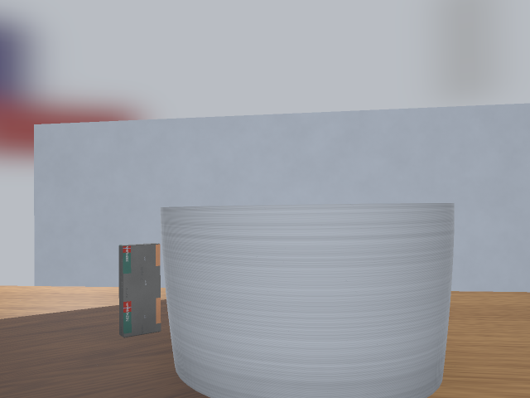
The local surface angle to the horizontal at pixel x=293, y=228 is 88 degrees.
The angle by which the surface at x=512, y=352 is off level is 0 degrees.
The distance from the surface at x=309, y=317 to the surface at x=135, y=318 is 24.3 cm.
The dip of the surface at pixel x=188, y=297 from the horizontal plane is 85 degrees.
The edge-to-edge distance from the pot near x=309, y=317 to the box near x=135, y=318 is 4.5 cm.
